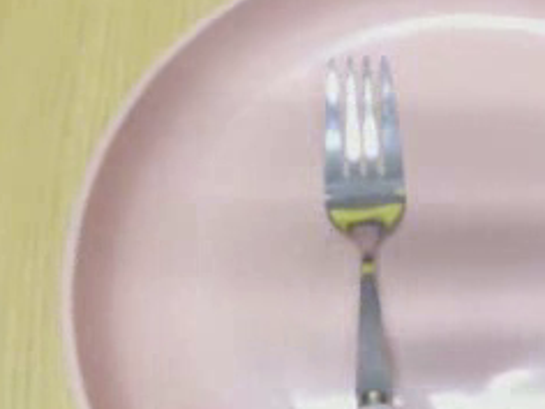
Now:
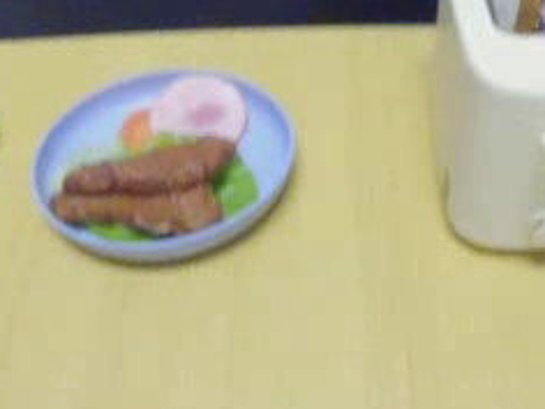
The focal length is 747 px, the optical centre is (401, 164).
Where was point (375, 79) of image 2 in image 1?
out of view
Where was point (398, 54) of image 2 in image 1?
out of view
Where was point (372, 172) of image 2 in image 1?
out of view
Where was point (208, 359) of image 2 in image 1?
out of view
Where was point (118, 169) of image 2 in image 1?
out of view
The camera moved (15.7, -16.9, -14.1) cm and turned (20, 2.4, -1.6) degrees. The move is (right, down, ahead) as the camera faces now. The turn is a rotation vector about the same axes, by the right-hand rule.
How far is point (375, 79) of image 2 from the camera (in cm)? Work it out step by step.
In image 1: out of view, so can't triangulate
Depth ≈ 67.5 cm
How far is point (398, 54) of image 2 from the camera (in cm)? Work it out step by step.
In image 1: out of view, so can't triangulate
Depth ≈ 71.3 cm
